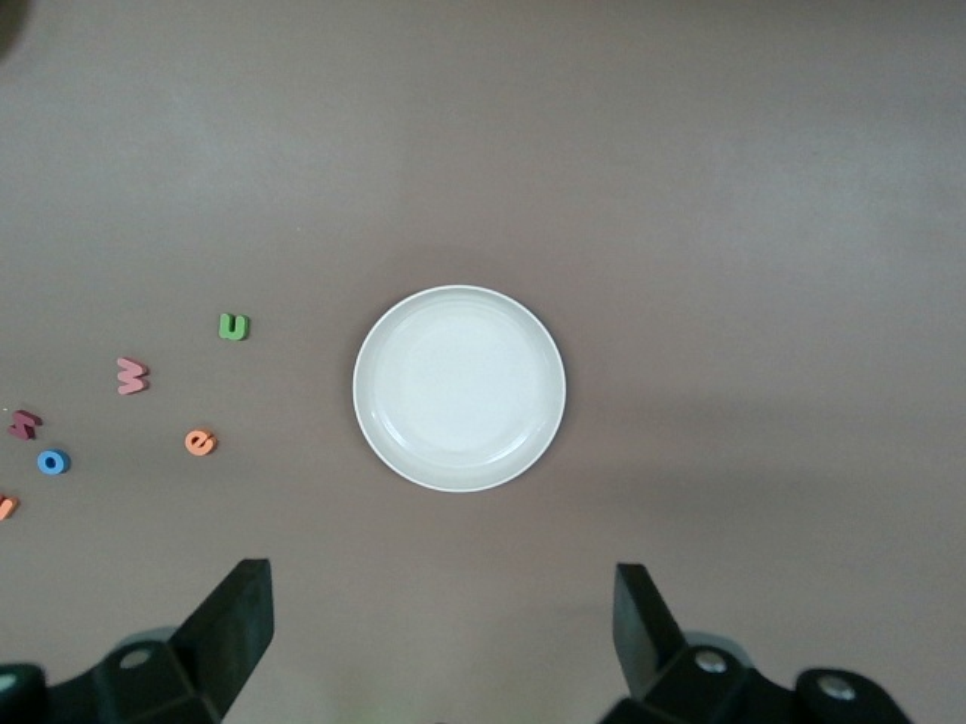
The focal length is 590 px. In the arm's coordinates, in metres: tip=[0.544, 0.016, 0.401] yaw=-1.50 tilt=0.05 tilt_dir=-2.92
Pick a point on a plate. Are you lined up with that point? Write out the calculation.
Plate: at (458, 380)
Going straight down, the gripper lands at: (468, 359)
Error right in the picture ≈ -0.010 m
Error up in the picture ≈ -0.020 m
Picture right, in the arm's axes = (cos(yaw), sin(yaw)) = (cos(-1.50), sin(-1.50)) = (0.071, -0.997)
Picture up, in the arm's axes = (-sin(yaw), cos(yaw)) = (0.997, 0.071)
Move = error right * picture right + error up * picture up = -0.010 * (0.071, -0.997) + (-0.020) * (0.997, 0.071) = (-0.021, 0.009) m
Target = tip + move = (0.544, 0.016) + (-0.021, 0.009) = (0.523, 0.025) m
Length of the move = sqrt((-0.021)^2 + 0.009^2) = 0.023 m
Lined up (within 0.02 m)? 0.023 >= 0.02, so no
